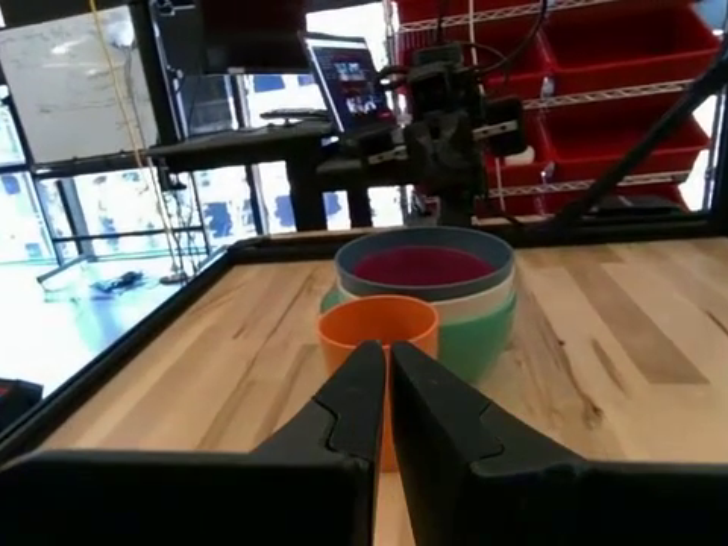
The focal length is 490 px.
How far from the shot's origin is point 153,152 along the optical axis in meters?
1.15

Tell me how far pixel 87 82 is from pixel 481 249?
289.8cm

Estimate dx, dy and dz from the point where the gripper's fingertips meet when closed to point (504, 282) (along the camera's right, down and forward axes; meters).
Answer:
(0.108, -0.012, 0.293)

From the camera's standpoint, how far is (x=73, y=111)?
2704mm

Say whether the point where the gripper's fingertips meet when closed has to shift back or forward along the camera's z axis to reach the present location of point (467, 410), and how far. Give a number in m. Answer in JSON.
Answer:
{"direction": "back", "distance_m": 0.038}

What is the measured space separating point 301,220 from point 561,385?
798 millimetres

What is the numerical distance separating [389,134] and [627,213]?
0.43 m

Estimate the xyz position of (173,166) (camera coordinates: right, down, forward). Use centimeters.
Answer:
(-45.9, -25.7, 115.9)

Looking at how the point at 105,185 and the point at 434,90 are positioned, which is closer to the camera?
the point at 434,90

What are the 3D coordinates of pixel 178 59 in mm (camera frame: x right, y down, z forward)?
(-465, -533, 1204)

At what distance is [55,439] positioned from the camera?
1.309ft

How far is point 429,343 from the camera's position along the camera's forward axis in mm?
343

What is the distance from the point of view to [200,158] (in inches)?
44.65

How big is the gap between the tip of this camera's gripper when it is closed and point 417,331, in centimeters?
27.3

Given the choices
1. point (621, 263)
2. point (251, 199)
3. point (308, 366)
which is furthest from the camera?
point (251, 199)

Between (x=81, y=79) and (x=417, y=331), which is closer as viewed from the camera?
(x=417, y=331)

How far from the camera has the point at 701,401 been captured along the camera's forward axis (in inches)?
14.60

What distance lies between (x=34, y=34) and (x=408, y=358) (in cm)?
336.7

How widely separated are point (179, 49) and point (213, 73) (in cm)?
15.6

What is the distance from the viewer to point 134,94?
8.416ft

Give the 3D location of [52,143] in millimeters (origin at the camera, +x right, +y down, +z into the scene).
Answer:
(-1847, -768, 2800)

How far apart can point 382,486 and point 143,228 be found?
3394 millimetres

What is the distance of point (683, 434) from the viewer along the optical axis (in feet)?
1.11

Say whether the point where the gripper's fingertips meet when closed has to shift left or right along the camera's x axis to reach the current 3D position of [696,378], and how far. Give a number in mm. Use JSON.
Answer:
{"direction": "right", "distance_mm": 258}

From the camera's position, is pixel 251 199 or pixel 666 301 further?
pixel 251 199

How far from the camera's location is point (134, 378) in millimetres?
485

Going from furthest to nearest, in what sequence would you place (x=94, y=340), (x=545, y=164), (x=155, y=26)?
(x=94, y=340) → (x=545, y=164) → (x=155, y=26)
